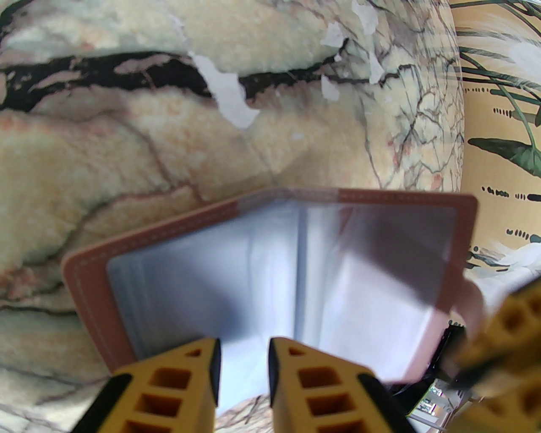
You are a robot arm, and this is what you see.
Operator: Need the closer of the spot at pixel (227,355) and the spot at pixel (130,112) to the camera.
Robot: The spot at pixel (130,112) is in front.
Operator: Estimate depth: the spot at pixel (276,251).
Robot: It's about 10.3 centimeters away.
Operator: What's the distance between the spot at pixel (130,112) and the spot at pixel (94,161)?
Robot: Roughly 1.6 centimeters in a straight line.
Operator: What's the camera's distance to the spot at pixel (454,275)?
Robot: 8.6 centimeters, roughly.
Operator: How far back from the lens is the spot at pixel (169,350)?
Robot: Depth: 8.1 centimeters.
